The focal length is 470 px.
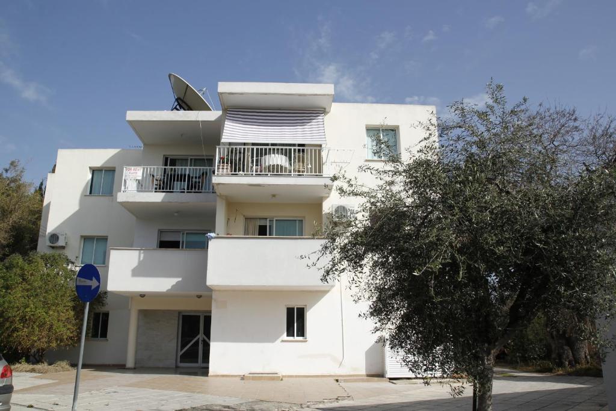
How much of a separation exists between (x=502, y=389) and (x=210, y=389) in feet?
26.0

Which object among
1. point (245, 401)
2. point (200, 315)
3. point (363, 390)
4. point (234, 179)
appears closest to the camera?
point (245, 401)

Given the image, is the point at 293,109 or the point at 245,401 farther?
the point at 293,109

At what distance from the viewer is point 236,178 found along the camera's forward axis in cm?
1500

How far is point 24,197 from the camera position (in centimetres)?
2144

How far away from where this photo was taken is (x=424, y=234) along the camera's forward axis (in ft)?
19.3

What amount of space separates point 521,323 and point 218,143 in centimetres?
1398

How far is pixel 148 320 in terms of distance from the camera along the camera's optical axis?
1758cm

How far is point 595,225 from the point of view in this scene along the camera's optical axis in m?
5.68

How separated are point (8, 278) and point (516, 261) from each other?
1599cm

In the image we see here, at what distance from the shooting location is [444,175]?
6.19 metres

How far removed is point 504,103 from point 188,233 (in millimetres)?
13448

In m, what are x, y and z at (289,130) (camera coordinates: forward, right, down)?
(16.39, -0.64, -2.62)

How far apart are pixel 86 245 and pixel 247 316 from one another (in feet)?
26.7

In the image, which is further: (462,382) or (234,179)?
(234,179)

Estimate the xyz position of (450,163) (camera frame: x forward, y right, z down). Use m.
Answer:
(6.58, 2.00, -0.58)

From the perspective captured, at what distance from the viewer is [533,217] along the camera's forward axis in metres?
5.60

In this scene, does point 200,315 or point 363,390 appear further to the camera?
point 200,315

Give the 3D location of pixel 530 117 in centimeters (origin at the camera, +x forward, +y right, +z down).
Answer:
(771, 364, -145)

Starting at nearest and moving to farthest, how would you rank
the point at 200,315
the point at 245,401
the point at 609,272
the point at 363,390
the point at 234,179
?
the point at 609,272, the point at 245,401, the point at 363,390, the point at 234,179, the point at 200,315

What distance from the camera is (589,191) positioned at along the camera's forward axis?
5.61 meters

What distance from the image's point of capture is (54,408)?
921 centimetres

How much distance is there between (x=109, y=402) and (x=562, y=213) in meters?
9.39
